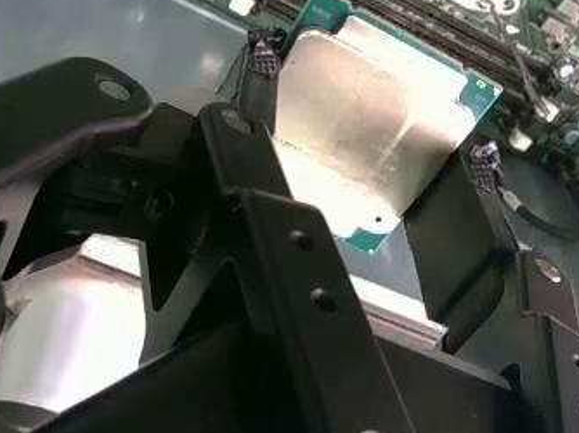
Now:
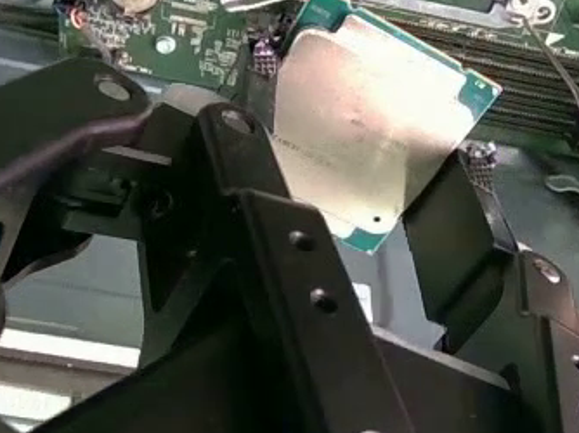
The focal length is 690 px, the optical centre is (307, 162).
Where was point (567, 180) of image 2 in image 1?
hidden
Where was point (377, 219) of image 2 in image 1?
moved
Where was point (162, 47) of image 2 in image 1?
out of view
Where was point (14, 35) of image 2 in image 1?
out of view
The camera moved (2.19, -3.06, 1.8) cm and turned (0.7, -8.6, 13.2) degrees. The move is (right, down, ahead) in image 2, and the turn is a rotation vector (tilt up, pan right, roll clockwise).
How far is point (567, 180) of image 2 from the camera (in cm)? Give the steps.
In image 1: hidden, so can't triangulate
Estimated depth ≈ 29.7 cm
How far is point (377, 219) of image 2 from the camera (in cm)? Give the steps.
In image 1: it moved, so can't triangulate
Estimated depth ≈ 16.4 cm
